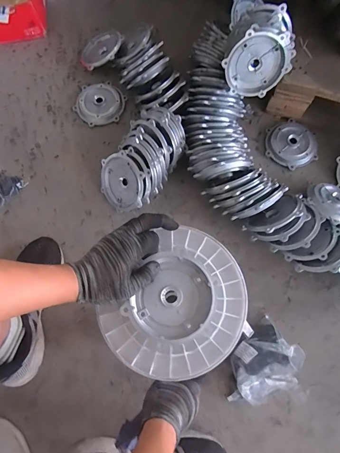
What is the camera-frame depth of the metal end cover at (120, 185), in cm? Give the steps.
Edges: (121, 151), (121, 211)
True size across the line of sight ≈ 13.7 cm
Size in the image = 211 - 151 = 60 px
Focal length ≈ 300 px
Depth = focal length · true size / size in the image = 300 · 13.7 / 60 = 68.5 cm
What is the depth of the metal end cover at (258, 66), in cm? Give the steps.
Edges: (288, 31), (236, 93)
True size across the line of sight ≈ 17.1 cm
Size in the image = √((288 - 236)² + (93 - 31)²) = 81 px
Depth = focal length · true size / size in the image = 300 · 17.1 / 81 = 63.3 cm
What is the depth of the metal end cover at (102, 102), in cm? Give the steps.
Edges: (74, 105), (125, 105)
True size across the line of sight ≈ 13.4 cm
Size in the image = 125 - 74 = 51 px
Depth = focal length · true size / size in the image = 300 · 13.4 / 51 = 78.8 cm
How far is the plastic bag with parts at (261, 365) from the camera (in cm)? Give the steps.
Edges: (265, 315), (265, 402)
True size across the line of sight ≈ 16.8 cm
Size in the image = 402 - 315 = 87 px
Depth = focal length · true size / size in the image = 300 · 16.8 / 87 = 57.9 cm
